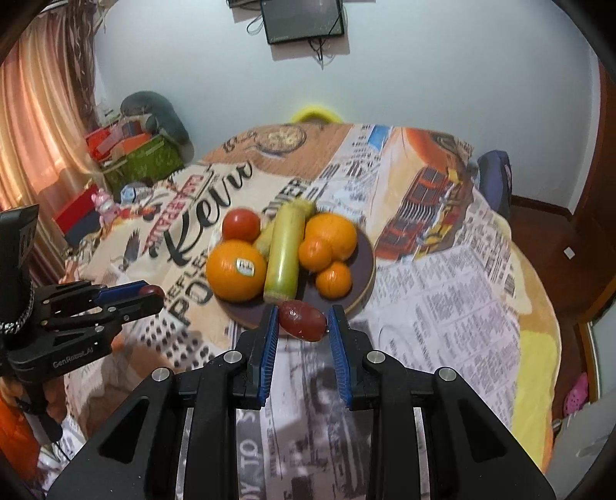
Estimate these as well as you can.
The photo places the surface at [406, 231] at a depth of 30 centimeters.
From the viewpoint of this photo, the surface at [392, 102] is 102 centimeters away.
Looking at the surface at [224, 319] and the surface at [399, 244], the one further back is the surface at [399, 244].
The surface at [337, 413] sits 17 centimeters from the camera.
